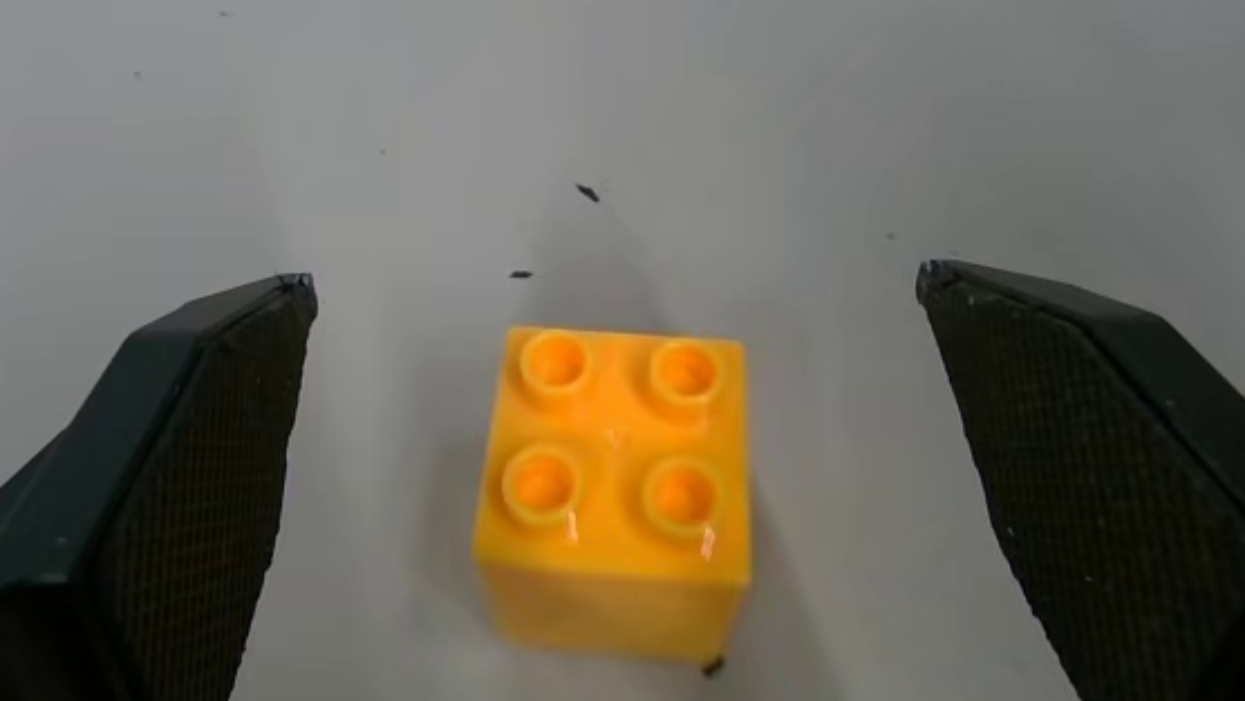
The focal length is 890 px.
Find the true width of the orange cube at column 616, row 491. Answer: Roughly 3.4 centimetres.
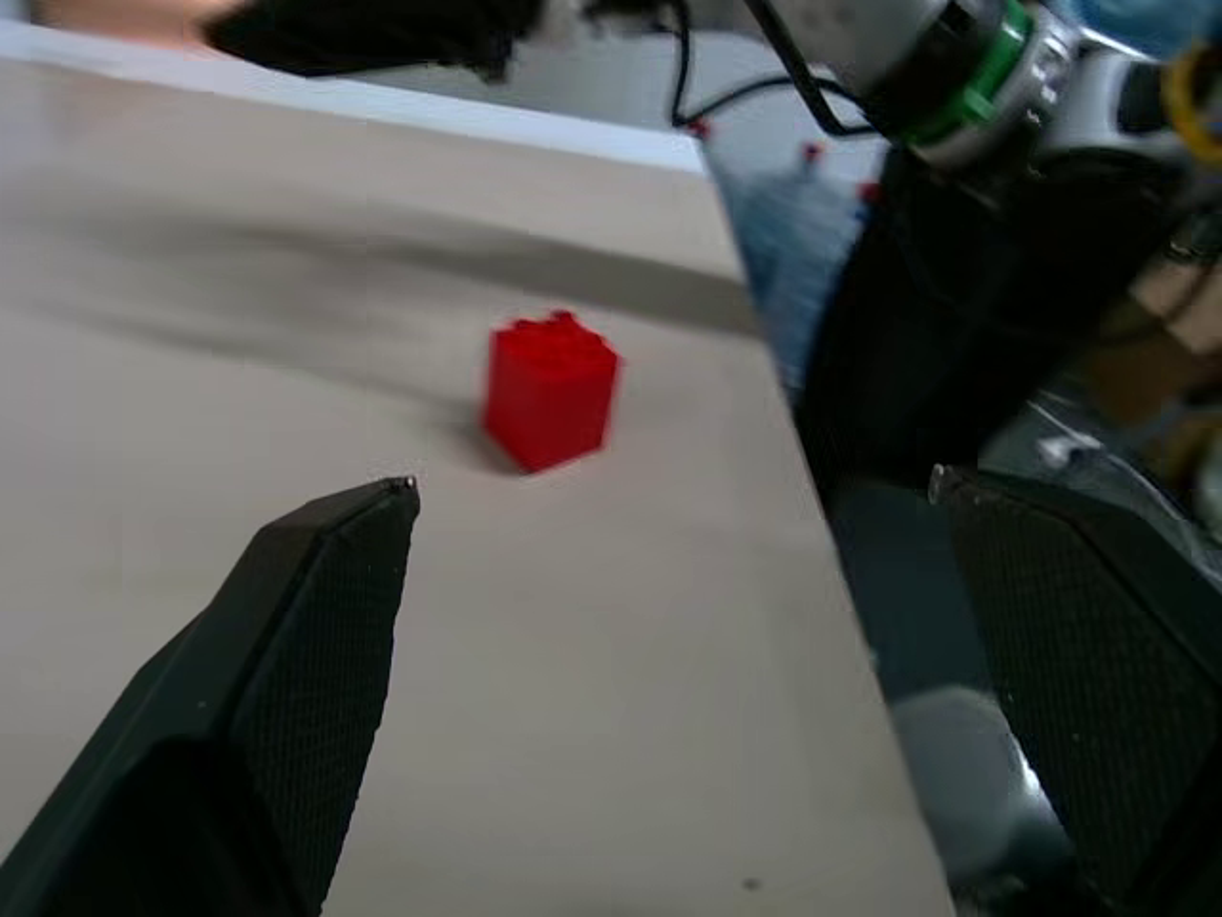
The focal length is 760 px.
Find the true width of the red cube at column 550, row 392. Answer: Roughly 4.1 centimetres.
